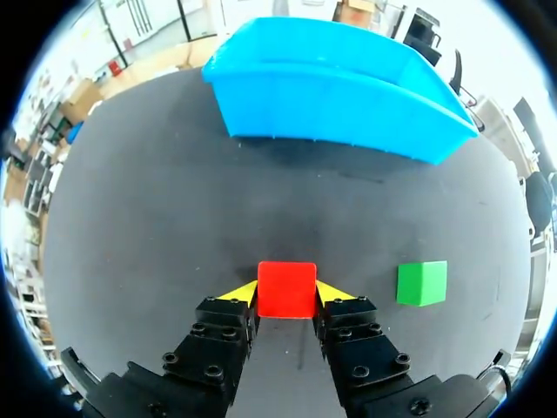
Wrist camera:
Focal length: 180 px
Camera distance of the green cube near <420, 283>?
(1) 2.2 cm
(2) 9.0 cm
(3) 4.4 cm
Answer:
2
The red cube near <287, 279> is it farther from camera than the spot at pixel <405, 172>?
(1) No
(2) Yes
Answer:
1
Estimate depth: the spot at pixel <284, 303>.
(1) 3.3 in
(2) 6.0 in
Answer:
1
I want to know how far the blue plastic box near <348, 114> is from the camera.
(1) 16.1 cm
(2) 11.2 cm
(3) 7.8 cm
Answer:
2
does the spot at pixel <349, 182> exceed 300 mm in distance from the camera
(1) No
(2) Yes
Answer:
1
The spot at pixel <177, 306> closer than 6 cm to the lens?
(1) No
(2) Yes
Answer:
1
